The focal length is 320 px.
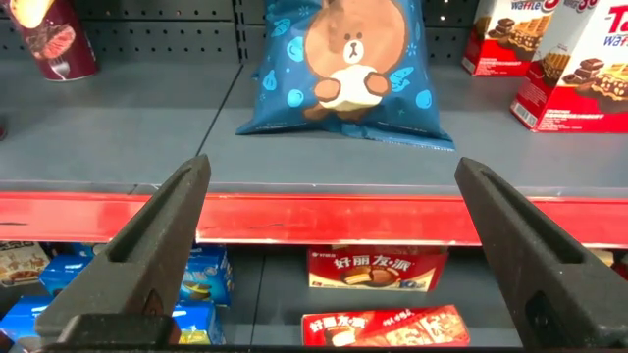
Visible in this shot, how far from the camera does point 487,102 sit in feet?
1.272

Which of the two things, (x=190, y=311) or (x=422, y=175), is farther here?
(x=190, y=311)

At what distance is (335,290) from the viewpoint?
64.9 cm

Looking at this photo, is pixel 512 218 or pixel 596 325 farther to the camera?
pixel 512 218

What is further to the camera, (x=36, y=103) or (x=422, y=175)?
(x=36, y=103)

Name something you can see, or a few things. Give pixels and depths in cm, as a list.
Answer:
- bear-printed bag (343, 64): 26.9 cm

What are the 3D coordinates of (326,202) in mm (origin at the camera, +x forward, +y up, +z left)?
(256, -20, -11)

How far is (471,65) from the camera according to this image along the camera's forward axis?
454 mm

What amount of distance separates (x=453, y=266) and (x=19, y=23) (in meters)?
0.811

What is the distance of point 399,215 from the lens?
25.8 centimetres

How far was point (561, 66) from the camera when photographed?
0.290 m

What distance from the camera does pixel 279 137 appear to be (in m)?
0.318

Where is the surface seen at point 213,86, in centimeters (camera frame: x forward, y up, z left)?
(41.6, 11.8, 12.8)

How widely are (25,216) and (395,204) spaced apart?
30.5 cm

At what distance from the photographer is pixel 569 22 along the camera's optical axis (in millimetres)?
281

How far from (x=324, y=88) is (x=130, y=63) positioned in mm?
366

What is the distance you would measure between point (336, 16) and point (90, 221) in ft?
0.868

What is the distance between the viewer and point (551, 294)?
7.3 cm
